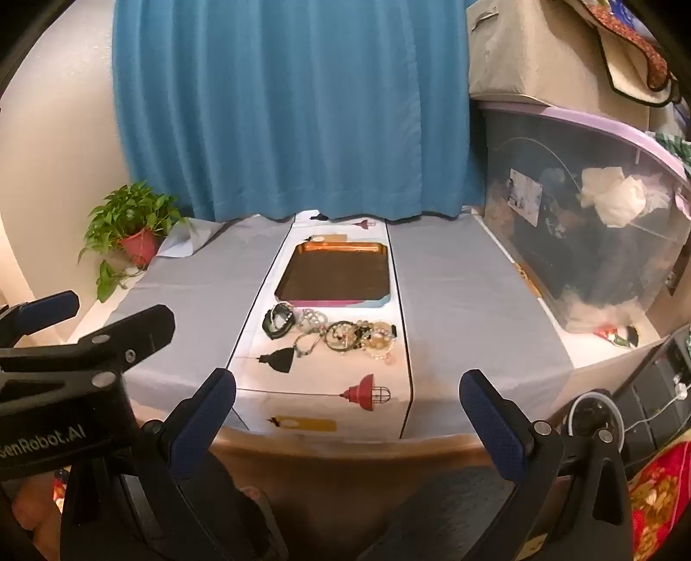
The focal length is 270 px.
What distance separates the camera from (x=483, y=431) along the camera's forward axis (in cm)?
8.2

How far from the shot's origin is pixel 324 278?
64.1 cm

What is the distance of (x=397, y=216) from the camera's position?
2.668 feet

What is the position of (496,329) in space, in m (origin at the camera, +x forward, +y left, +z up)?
(0.466, -0.297, -0.074)

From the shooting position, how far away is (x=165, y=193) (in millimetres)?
790

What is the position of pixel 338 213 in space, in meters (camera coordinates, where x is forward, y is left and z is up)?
(0.852, 0.025, 0.257)

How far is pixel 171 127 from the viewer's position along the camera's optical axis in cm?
66.8

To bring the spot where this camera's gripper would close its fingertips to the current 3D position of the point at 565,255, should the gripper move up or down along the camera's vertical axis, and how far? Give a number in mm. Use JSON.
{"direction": "up", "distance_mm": 113}

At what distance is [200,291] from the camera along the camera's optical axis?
2.054ft

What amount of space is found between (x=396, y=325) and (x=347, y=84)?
0.673 meters

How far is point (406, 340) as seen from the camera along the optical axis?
1.550 feet

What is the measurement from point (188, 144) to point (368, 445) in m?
1.129

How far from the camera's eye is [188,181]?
77.0 cm

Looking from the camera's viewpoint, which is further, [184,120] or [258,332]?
[184,120]

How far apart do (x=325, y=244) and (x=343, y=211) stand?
0.548 feet

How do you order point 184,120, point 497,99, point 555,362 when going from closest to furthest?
point 555,362, point 497,99, point 184,120

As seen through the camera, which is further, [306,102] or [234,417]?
[306,102]

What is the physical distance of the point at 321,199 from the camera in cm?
85.7

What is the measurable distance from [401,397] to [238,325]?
0.356 metres

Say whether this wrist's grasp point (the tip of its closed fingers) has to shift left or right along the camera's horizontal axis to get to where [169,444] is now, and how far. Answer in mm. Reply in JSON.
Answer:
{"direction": "left", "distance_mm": 54}

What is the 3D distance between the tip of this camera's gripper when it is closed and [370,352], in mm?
335

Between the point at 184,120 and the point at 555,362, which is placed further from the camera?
the point at 184,120

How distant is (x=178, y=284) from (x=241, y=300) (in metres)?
0.255

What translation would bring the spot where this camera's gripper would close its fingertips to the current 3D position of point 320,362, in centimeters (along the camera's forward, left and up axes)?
(31.6, 4.5, -8.5)

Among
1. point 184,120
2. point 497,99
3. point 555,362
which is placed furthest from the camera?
point 184,120

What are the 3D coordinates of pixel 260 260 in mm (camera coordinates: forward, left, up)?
(726, 244, 89)

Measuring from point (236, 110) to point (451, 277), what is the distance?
0.855 metres
